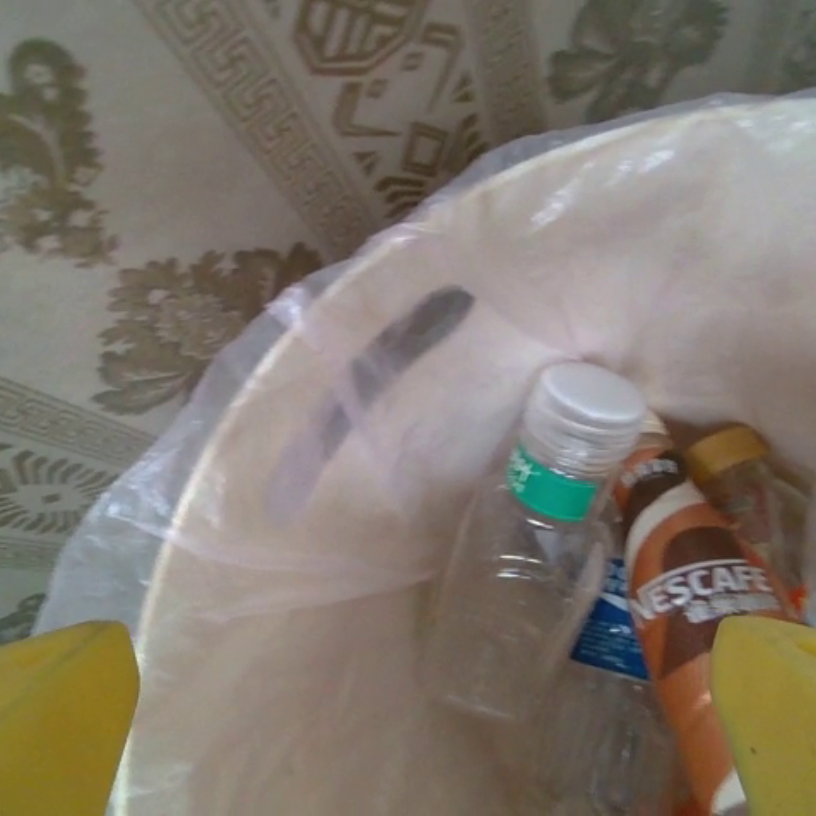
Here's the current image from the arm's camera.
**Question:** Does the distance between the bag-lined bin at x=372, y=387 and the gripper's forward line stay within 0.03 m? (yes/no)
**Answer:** yes

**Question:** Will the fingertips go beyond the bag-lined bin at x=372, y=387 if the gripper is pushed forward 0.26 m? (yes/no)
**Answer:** yes

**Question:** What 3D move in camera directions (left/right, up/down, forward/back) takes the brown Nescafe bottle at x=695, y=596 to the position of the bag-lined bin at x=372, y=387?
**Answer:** left 0.11 m; up 0.07 m; back 0.04 m

